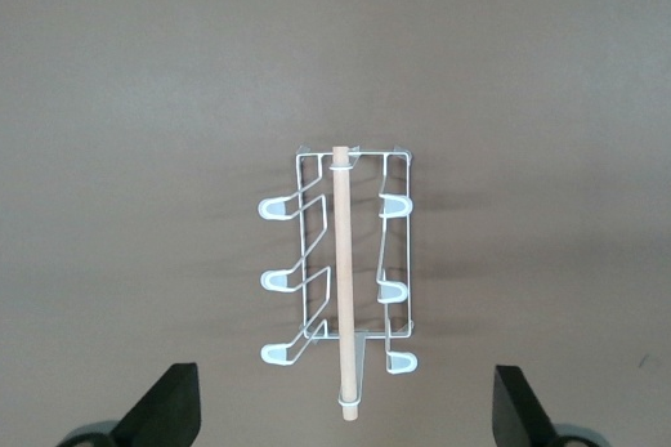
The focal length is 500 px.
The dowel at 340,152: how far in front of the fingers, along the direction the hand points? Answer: 26.4 centimeters
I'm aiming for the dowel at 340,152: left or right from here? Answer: left
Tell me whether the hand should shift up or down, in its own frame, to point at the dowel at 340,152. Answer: up
